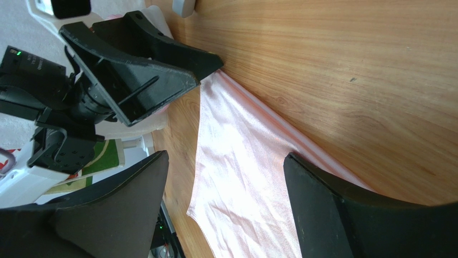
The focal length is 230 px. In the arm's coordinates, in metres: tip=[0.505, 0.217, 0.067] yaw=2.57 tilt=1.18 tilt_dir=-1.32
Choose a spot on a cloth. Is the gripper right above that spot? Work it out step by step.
Cloth: at (239, 210)
Where the gripper would land: (277, 145)
Error right in the picture ≈ -0.062 m
Error up in the picture ≈ -0.086 m
Picture right, in the arm's axes = (cos(yaw), sin(yaw)) = (cos(2.57), sin(2.57)) = (-0.841, 0.541)
Picture up, in the arm's axes = (-sin(yaw), cos(yaw)) = (-0.541, -0.841)
Move = error right × picture right + error up × picture up = -0.062 × (-0.841, 0.541) + (-0.086) × (-0.541, -0.841) = (0.099, 0.039) m
Target = tip + move = (0.505, 0.217) + (0.099, 0.039) = (0.604, 0.256) m
Distance to move = √(0.099² + 0.039²) = 0.106 m
Lined up (within 0.02 m)? 0.106 ≥ 0.02, so no
